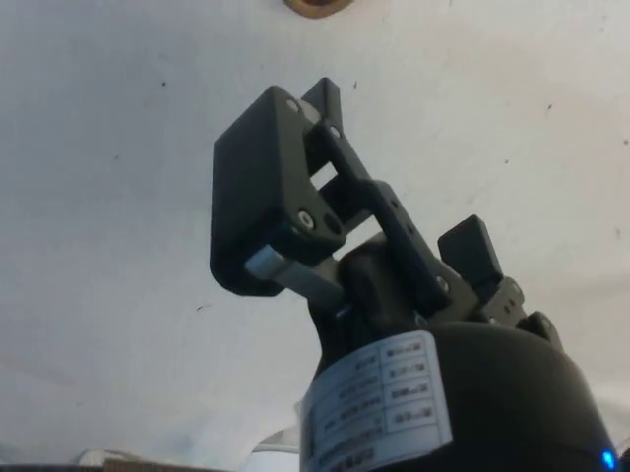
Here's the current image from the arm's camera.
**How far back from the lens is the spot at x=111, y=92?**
36.3 cm

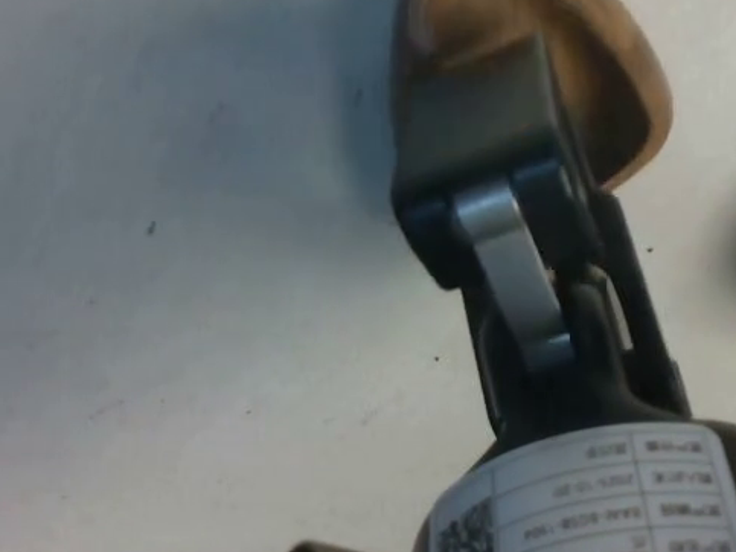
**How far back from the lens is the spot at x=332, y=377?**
33.6 cm

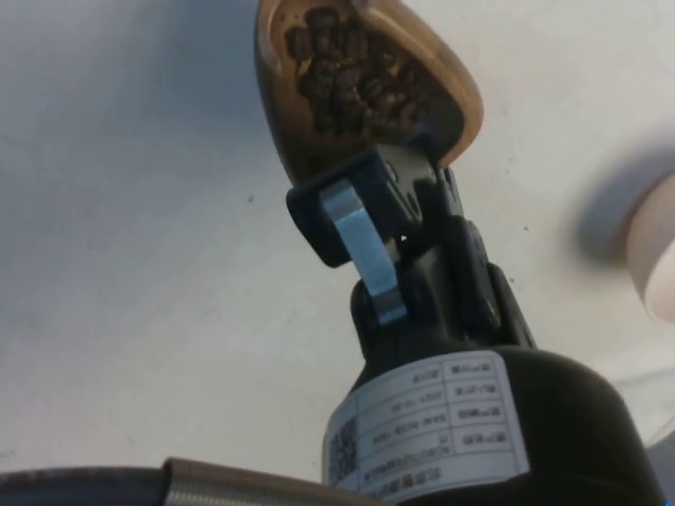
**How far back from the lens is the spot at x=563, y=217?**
39.8 cm

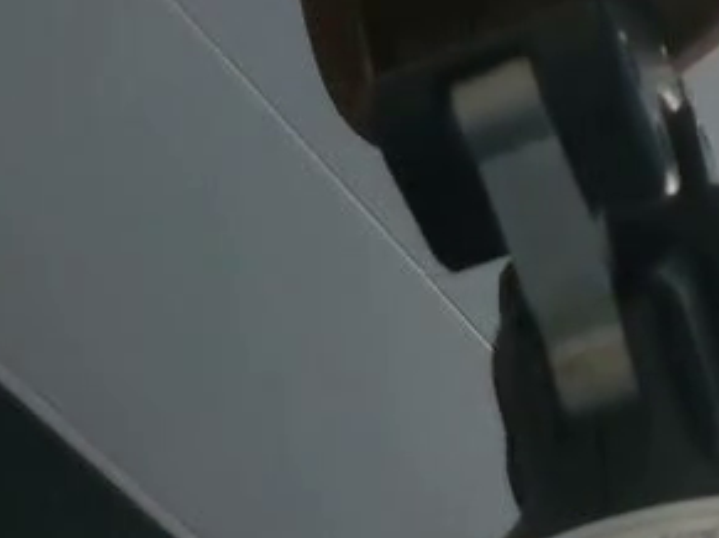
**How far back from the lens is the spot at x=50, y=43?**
98.6 cm

